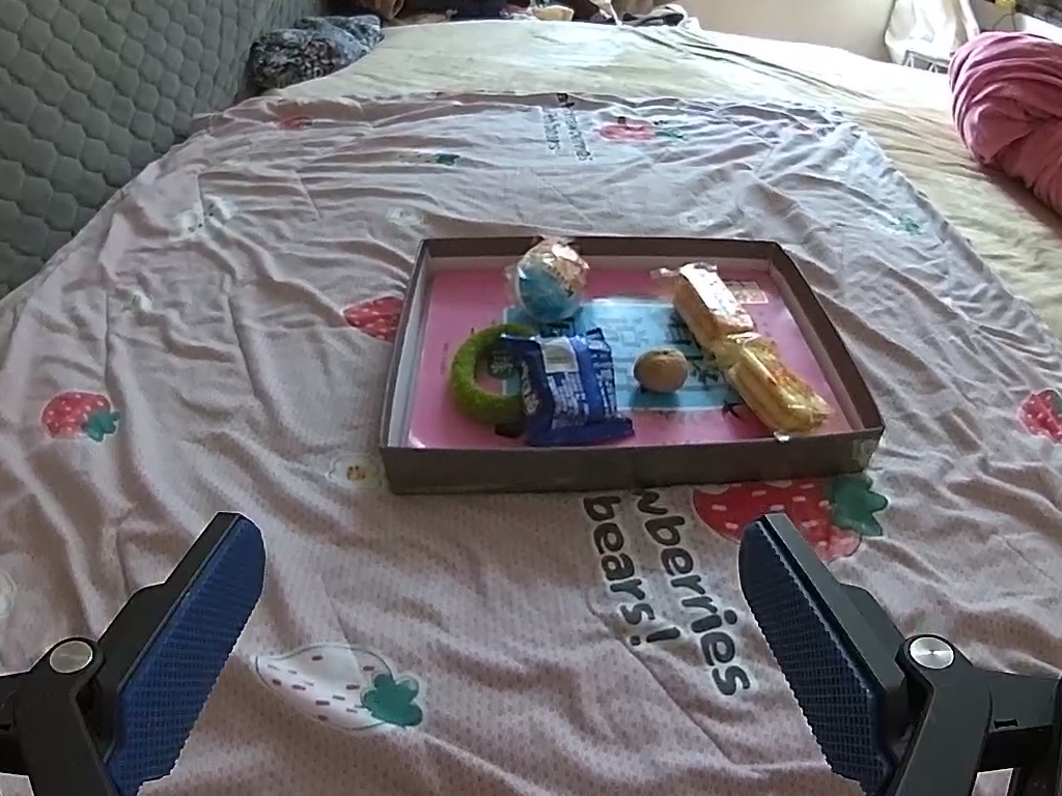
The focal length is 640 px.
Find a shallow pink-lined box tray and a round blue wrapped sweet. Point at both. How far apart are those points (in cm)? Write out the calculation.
Shallow pink-lined box tray: at (622, 462), depth ≈ 34.8 cm
Round blue wrapped sweet: at (552, 278), depth ≈ 44.6 cm
Difference in the image plane ≈ 11.6 cm
Depth difference = 44.6 - 34.8 = 9.8 cm
Distance = √(difference in the image plane² + depth difference²) = √(11.6² + 9.8²) = 15.2 cm
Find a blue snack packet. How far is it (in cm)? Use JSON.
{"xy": [567, 387], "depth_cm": 37.2}
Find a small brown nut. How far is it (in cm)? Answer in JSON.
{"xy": [661, 371], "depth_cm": 39.9}
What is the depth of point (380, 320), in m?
0.49
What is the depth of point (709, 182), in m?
0.65
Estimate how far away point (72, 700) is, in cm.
5.8
